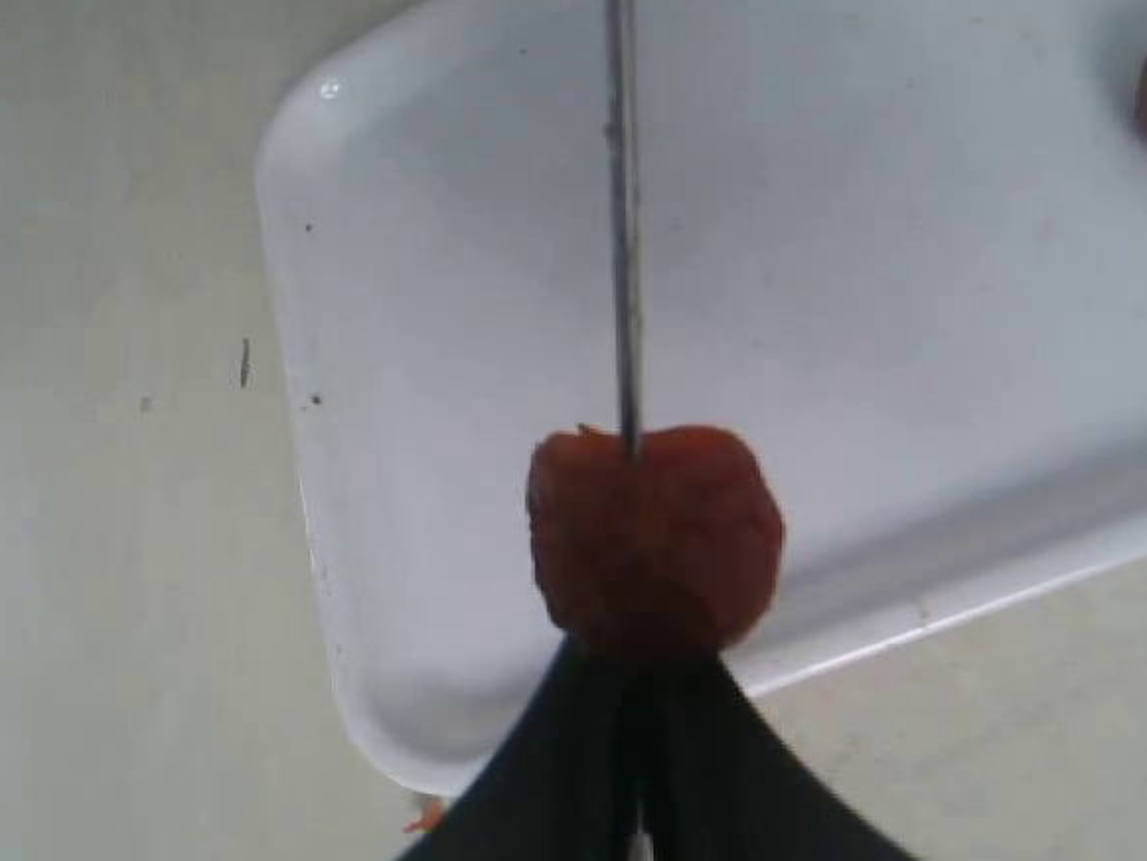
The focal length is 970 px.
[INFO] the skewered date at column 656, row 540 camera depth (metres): 0.098
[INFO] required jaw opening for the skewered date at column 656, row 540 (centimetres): 2.7
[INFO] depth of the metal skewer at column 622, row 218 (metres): 0.223
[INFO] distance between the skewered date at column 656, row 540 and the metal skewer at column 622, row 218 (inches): 5.4
